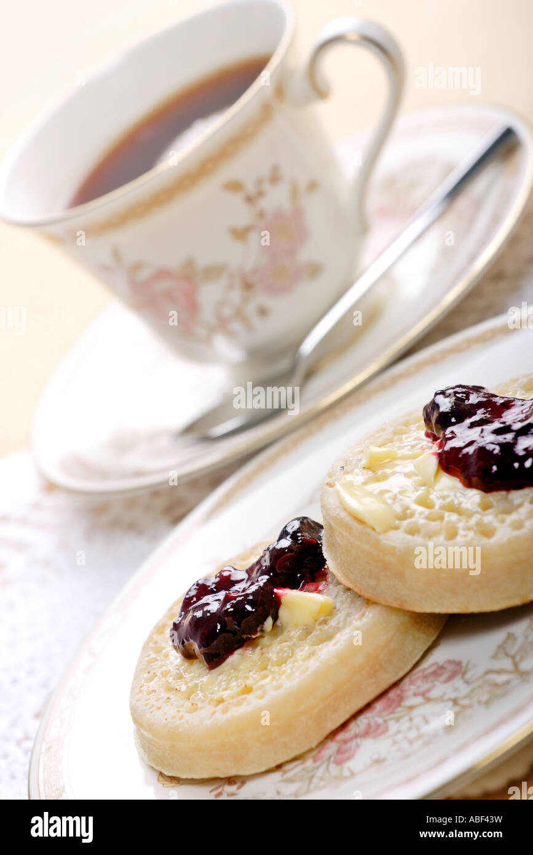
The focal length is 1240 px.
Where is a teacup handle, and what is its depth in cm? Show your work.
Location: (321, 87)
Endpoints: (347, 15), (366, 227)
Size in the image = √((366 − 347)² + (227 − 15)²) = 213 px
Real size ≈ 5.7 cm
Distance from the camera = focal length × real size ÷ size in the image = 1240 × 5.7 ÷ 213 = 33.2 cm
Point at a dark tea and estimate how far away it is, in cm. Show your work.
Location: (168, 128)
Endpoints: (68, 205), (268, 56)
Size in the image = √((268 − 68)² + (205 − 56)²) = 249 px
Real size ≈ 7.2 cm
Distance from the camera = focal length × real size ÷ size in the image = 1240 × 7.2 ÷ 249 = 35.9 cm
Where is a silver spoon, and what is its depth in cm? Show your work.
Location: (361, 286)
Endpoints: (212, 438), (511, 130)
Size in the image = √((511 − 212)² + (438 − 130)²) = 429 px
Real size ≈ 11.9 cm
Distance from the camera = focal length × real size ÷ size in the image = 1240 × 11.9 ÷ 429 = 34.4 cm
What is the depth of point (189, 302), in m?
0.338
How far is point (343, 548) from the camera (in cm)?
25.1
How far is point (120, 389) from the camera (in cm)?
38.1
